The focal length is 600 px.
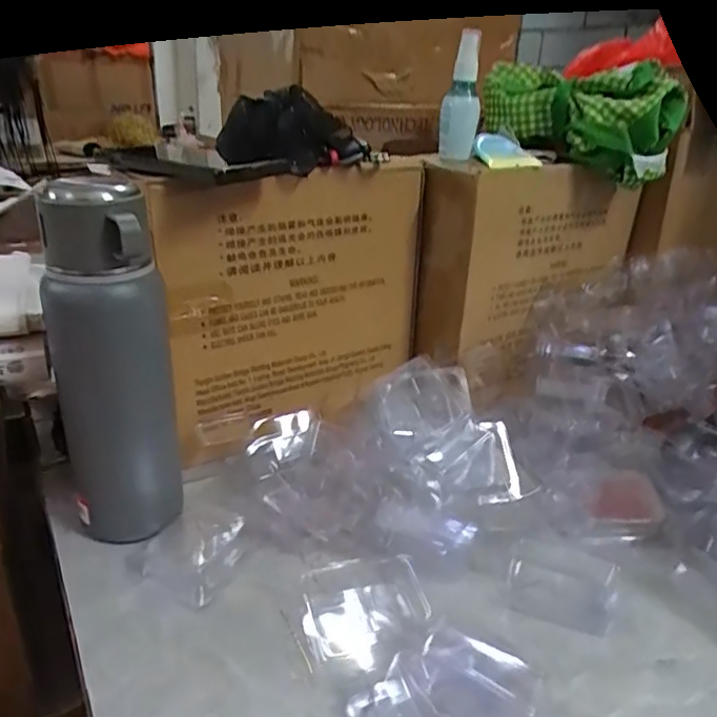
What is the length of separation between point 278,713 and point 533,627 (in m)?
0.188

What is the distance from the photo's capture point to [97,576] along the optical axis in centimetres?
46.4

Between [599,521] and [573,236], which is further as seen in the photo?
[573,236]

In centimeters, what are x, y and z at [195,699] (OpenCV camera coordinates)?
(-10.0, 20.9, 36.8)

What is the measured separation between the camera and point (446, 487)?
0.504 m

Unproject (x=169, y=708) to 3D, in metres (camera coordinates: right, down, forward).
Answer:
(-0.115, 0.212, 0.364)

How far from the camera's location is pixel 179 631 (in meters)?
0.415

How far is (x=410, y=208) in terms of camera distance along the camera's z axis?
2.012 ft

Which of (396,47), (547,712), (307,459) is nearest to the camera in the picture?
(547,712)

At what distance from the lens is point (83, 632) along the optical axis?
41.7 centimetres

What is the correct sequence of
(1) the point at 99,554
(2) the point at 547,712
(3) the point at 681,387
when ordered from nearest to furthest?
(2) the point at 547,712
(1) the point at 99,554
(3) the point at 681,387

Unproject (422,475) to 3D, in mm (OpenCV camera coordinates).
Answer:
(53, 97, 499)

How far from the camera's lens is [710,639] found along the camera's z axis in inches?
16.71

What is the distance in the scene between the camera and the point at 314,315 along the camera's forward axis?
2.003 feet

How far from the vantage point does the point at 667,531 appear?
0.521 m

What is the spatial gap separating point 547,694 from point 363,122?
67.6 centimetres

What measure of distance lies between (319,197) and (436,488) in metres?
0.295

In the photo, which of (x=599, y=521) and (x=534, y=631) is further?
(x=599, y=521)

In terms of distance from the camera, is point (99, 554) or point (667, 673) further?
point (99, 554)

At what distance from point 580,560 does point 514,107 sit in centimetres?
48.6

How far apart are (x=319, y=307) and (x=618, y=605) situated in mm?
368

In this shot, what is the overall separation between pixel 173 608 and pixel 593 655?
0.966ft

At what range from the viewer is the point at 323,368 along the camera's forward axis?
2.101 ft
